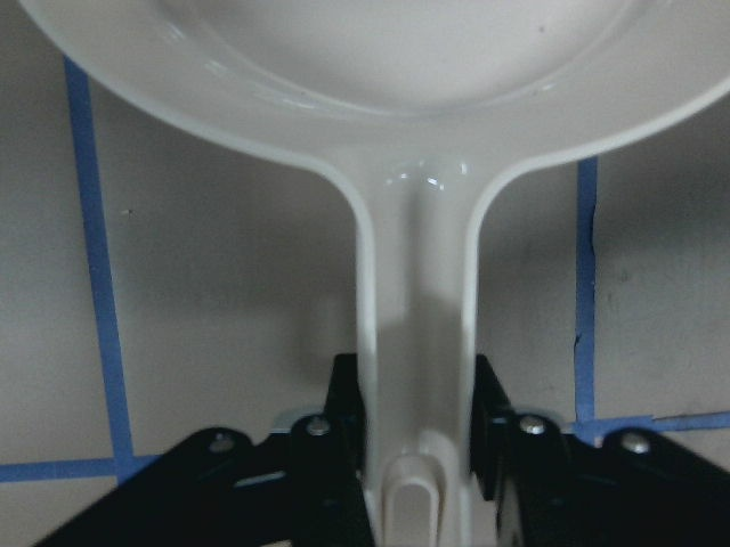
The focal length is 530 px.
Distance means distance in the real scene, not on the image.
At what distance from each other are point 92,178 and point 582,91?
21.6 cm

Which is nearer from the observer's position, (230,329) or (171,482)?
(171,482)

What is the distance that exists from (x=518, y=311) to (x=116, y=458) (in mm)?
213

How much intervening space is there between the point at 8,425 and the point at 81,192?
0.119 m

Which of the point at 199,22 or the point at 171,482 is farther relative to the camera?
the point at 199,22

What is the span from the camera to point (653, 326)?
0.275m

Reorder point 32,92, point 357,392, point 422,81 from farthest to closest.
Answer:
point 32,92 > point 422,81 > point 357,392

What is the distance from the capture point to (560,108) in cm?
16.0

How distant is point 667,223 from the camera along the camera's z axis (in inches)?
10.70

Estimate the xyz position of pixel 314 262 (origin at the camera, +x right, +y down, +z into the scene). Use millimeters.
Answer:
(-27, -5, 260)

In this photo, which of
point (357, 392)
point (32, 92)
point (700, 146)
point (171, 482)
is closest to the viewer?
point (171, 482)

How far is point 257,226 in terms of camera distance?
25.7cm

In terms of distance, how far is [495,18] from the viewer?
0.559 feet

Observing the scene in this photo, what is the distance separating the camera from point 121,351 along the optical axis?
0.841 ft

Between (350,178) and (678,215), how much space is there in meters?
0.210

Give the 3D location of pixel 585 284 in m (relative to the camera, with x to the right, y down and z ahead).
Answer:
(0.111, 0.006, 0.271)

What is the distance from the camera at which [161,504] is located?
8.5 cm

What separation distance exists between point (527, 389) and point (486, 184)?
161mm

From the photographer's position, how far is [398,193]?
14.6 cm

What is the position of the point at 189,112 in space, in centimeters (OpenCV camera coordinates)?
(-4.8, -4.3, 14.0)

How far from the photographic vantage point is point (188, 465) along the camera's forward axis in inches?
3.71

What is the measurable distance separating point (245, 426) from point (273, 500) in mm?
174

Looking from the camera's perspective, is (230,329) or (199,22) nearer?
(199,22)
